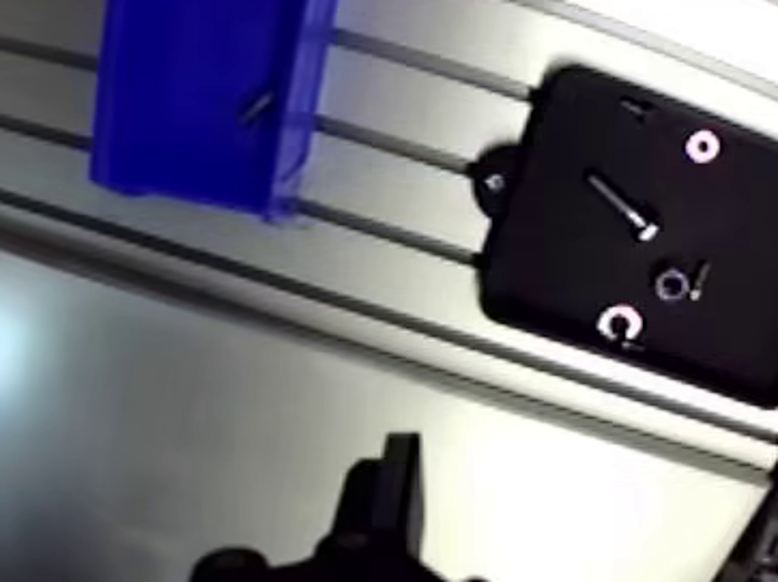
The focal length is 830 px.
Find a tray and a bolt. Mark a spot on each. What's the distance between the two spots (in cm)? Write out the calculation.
Tray: at (768, 209), depth ≈ 44.1 cm
Bolt: at (252, 110), depth ≈ 42.8 cm
Gap across the image ≈ 29.2 cm
Depth gap = 44.1 - 42.8 = 1.3 cm
Distance = √(gap across the image² + depth gap²) = √(29.2² + 1.3²) = 29.2 cm
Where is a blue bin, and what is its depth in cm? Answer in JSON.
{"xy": [164, 71], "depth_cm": 42.1}
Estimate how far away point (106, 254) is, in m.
0.48
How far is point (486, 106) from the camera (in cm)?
43.0
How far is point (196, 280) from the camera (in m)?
0.48
